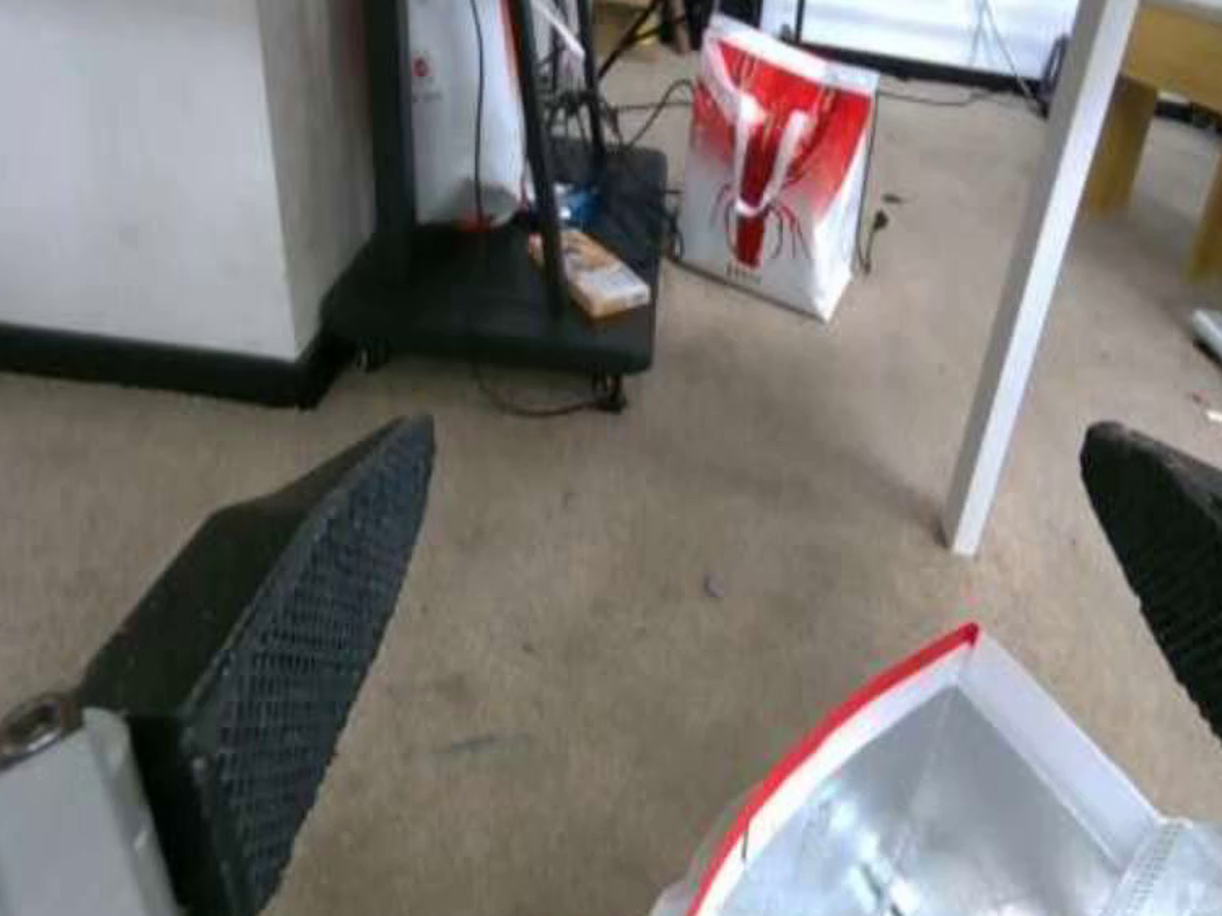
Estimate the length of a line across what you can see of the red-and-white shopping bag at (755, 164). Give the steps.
True size ≈ 28.5 cm
Edges: (689, 155), (863, 179)
Apparent size = sqrt((863 - 689)^2 + (179 - 155)^2) = 176 px
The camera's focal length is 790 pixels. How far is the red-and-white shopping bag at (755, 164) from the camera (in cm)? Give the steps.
Depth = focal length * true size / apparent size = 790 * 28.5 / 176 = 127.9 cm
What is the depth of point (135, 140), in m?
0.830
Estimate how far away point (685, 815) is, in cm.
63.1
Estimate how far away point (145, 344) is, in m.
0.921
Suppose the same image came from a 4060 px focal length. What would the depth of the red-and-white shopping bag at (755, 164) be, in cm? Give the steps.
Depth = focal length * true size / apparent size = 4060 * 28.5 / 176 = 657.4 cm
